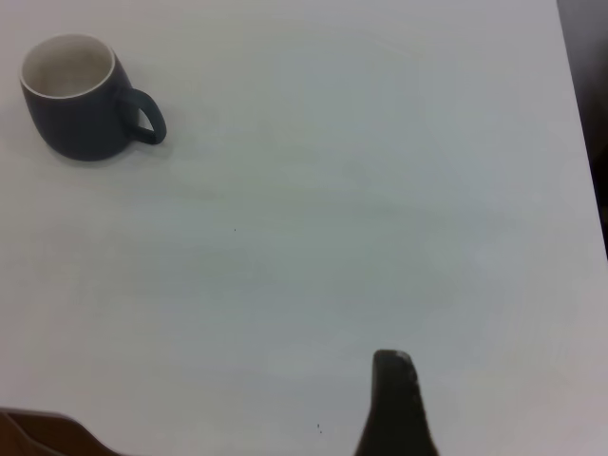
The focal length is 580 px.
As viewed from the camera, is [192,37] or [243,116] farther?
[192,37]

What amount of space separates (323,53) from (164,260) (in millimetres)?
290

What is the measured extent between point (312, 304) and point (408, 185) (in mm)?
155

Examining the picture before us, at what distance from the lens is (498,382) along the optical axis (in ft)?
1.535

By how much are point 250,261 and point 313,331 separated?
0.277 feet

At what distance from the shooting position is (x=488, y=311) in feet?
1.629

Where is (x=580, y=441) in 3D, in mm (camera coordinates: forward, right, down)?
(448, 217, 161)

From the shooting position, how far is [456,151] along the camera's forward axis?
575 millimetres

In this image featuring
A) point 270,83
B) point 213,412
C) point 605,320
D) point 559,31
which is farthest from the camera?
point 559,31

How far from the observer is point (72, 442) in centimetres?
43.7

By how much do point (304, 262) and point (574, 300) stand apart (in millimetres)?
235

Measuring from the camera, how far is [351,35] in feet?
2.119

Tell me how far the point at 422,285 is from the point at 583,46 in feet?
2.053

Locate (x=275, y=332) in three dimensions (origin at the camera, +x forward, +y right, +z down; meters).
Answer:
(0.482, -0.019, 0.084)

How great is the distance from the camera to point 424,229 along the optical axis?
53.3 cm

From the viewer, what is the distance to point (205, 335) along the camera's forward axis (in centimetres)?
47.9

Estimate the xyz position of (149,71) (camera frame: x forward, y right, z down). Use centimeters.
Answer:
(61.2, -15.7, -17.0)

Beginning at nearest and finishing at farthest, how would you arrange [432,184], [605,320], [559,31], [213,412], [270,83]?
1. [213,412]
2. [605,320]
3. [432,184]
4. [270,83]
5. [559,31]

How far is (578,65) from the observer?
0.939m

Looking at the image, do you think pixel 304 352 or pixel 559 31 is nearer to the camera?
pixel 304 352

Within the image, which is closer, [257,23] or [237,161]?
[237,161]

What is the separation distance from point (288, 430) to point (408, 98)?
1.166 ft

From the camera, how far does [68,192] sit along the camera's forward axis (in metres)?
0.540
